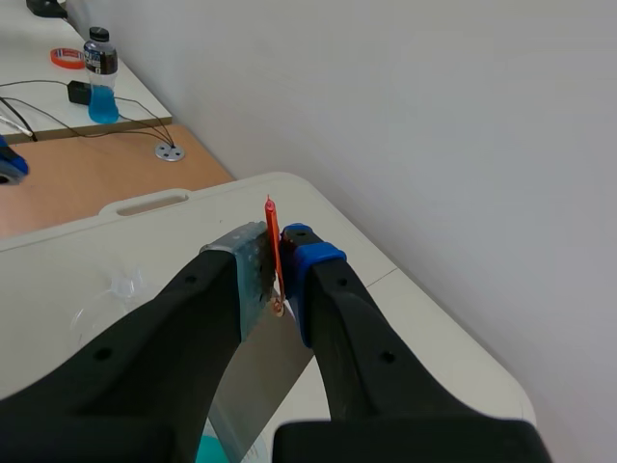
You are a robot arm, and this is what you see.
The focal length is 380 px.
Prompt: Hit the blue liquid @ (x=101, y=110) from its left side, as seen in the image: would it move toward the picture's middle?
Response: yes

Prompt: If you push the small blue bottle @ (x=99, y=52) toward the centre of the photo, on which side of it are you, left or right?
Response: left

Prompt: In which direction, right or left, would the small blue bottle @ (x=99, y=52) travel across the frame if it were taken away from the middle?
Response: left

